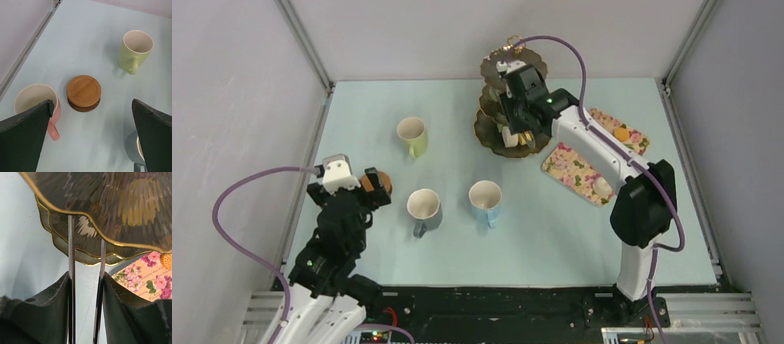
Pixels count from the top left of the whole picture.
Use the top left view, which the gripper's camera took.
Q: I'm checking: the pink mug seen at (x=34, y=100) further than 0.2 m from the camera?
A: Yes
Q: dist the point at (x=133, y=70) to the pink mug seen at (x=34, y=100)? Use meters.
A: 0.247 m
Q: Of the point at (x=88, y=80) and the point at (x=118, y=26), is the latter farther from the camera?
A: Yes
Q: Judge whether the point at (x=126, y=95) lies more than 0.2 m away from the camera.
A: Yes
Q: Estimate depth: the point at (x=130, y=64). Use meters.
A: 0.368 m
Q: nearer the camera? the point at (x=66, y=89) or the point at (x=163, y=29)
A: The point at (x=66, y=89)
